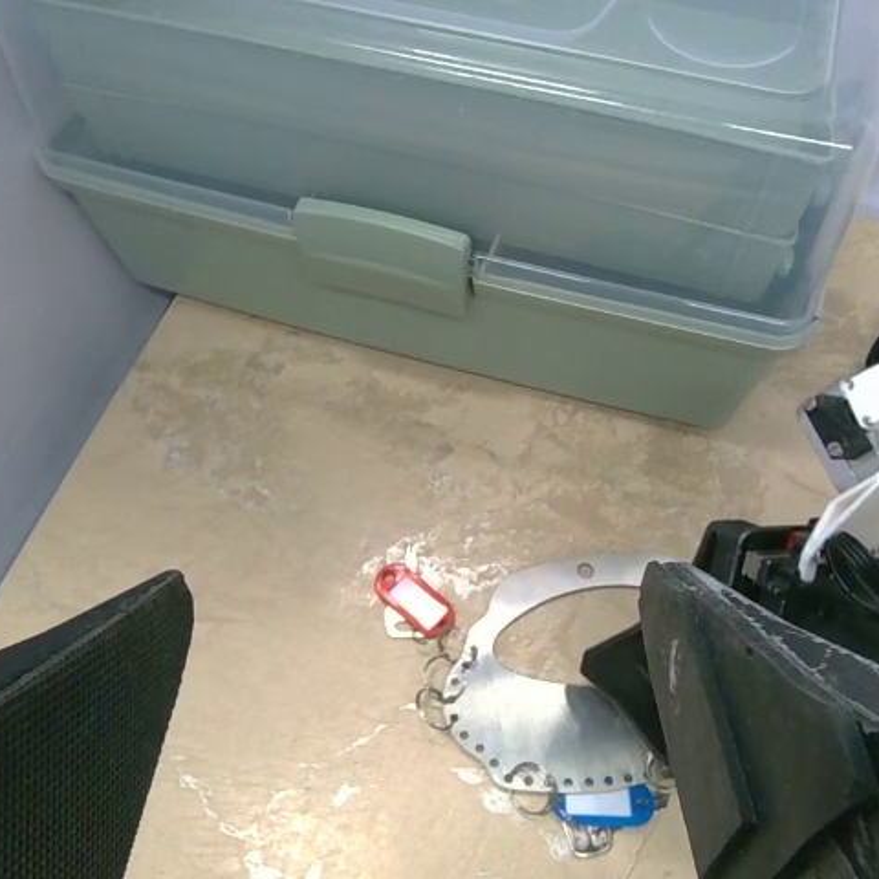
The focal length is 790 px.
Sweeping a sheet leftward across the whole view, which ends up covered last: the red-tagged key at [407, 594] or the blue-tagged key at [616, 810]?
The red-tagged key
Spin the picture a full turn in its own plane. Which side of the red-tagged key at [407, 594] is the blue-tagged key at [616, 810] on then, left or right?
Right
